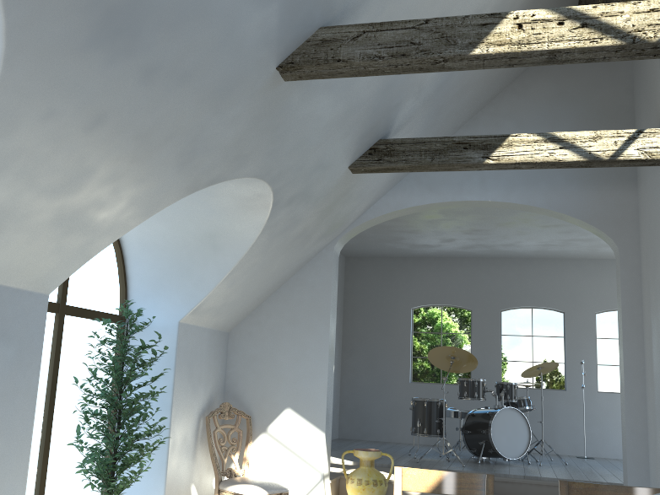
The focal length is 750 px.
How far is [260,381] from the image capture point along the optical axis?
7.21 m

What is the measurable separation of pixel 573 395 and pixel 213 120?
29.2ft

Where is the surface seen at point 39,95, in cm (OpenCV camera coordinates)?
(-123, -64, 310)

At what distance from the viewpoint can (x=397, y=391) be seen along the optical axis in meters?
12.0

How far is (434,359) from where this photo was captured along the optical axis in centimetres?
959

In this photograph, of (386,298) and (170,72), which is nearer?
(170,72)

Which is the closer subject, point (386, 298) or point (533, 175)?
point (533, 175)

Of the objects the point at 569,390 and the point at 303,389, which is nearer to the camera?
the point at 303,389

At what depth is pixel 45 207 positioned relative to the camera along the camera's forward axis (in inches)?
147

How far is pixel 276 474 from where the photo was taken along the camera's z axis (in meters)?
7.01

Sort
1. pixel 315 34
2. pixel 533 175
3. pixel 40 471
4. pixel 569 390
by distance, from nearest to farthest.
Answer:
pixel 315 34
pixel 40 471
pixel 533 175
pixel 569 390

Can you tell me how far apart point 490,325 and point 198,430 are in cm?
638

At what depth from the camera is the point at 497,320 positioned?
11.9m

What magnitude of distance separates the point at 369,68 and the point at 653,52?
4.75ft

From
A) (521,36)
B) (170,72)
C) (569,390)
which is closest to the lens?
(170,72)

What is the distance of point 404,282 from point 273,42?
28.3 ft

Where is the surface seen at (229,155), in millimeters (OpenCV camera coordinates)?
(-625, -570, 4599)

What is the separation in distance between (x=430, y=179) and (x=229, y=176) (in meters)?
2.87

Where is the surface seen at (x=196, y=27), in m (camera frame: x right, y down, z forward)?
(-0.62, -1.03, 3.44)

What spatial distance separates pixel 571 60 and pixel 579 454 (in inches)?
341

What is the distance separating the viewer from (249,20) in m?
3.67

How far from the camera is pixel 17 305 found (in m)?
4.16

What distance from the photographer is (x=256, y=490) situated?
635cm
